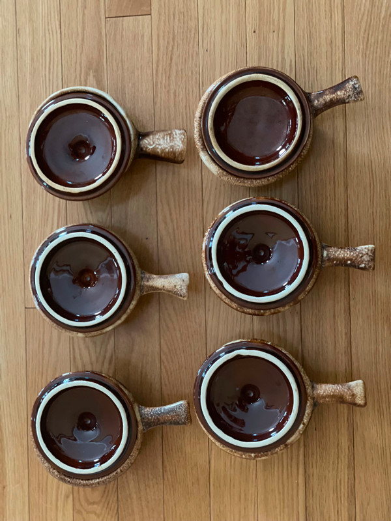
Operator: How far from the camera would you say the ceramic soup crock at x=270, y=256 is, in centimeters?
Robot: roughly 85.4 cm
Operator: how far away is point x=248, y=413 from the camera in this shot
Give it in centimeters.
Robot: roughly 86.5 cm
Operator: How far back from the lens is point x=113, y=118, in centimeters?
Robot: roughly 84.6 cm
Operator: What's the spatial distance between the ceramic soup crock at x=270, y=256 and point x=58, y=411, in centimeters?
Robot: roughly 30.9 cm
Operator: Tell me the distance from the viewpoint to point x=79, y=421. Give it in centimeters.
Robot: roughly 88.5 cm
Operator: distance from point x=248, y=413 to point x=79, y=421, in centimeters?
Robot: roughly 20.1 cm
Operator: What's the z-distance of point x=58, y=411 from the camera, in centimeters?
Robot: roughly 87.8 cm
